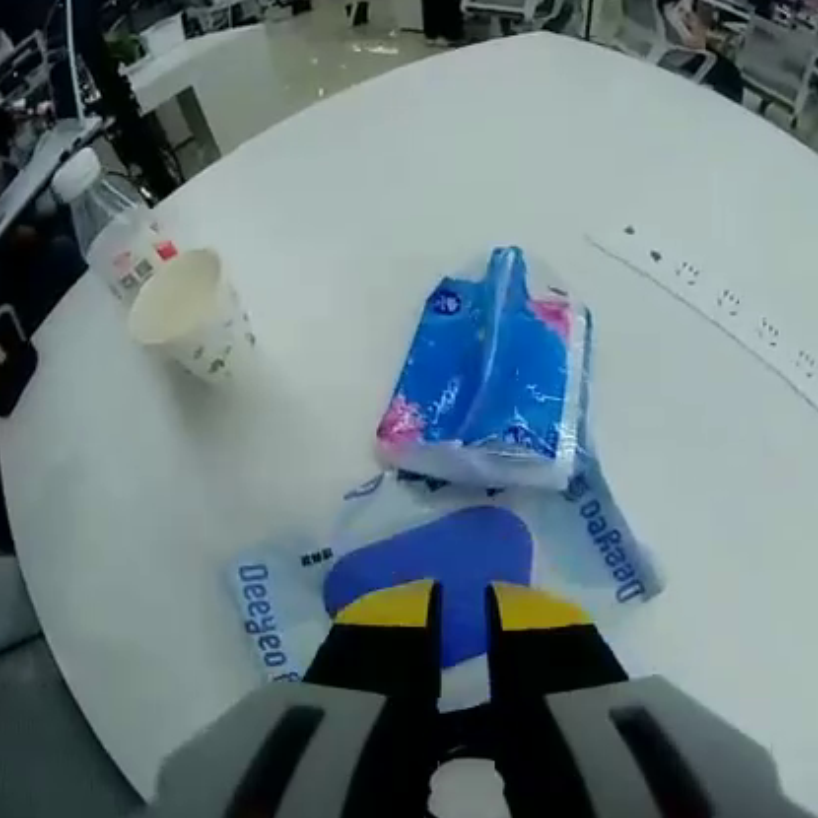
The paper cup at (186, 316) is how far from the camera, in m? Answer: 0.195 m
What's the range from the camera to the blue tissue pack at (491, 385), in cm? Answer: 20.3 cm
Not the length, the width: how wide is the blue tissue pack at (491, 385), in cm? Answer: 10.6 cm
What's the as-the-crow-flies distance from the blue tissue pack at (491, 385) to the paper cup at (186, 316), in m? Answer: 0.176 m
